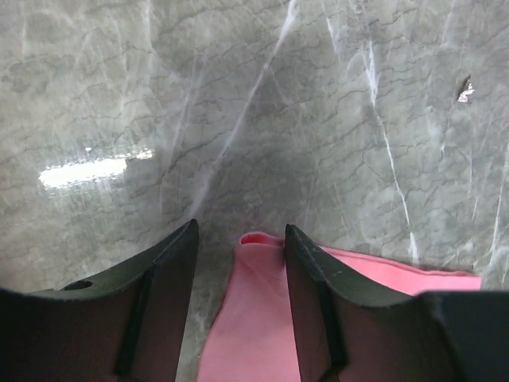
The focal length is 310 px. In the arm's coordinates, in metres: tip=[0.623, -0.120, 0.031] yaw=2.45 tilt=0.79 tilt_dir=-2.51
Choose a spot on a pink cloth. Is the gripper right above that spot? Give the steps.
Pink cloth: pixel (250, 345)
Going straight down, the gripper lands at: (237, 225)
Gap right in the image ≈ 0.008 m
Gap up in the image ≈ -0.070 m
Image right, in the arm's axes = (cos(yaw), sin(yaw)) = (cos(2.45), sin(2.45)) = (-0.770, 0.638)
Image up, in the arm's axes = (-sin(yaw), cos(yaw)) = (-0.638, -0.770)
Move = gap right × image right + gap up × image up = 0.008 × (-0.770, 0.638) + (-0.070) × (-0.638, -0.770) = (0.039, 0.059) m
Target = tip + move = (0.623, -0.120) + (0.039, 0.059) = (0.662, -0.061) m
Length of the move = √(0.039² + 0.059²) = 0.071 m
Lined up (within 0.02 m)? 0.071 ≥ 0.02, so no
